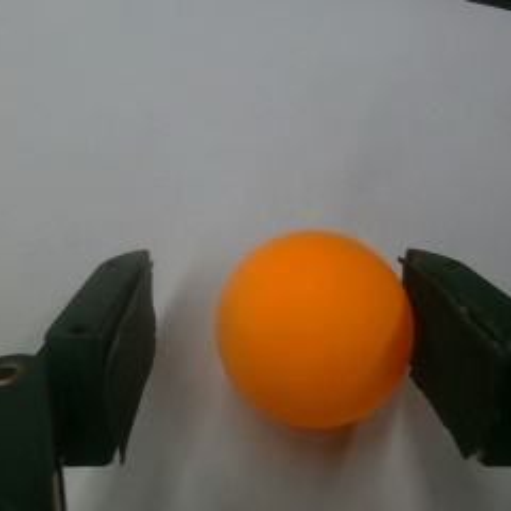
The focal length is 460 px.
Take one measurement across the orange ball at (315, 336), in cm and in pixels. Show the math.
Real size ≈ 3.7 cm
Endpoints: (315, 233), (315, 426)
Apparent size = 426 − 233 = 193 px
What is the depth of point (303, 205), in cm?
14.5
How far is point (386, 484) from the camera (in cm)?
10.0
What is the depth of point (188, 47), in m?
0.19
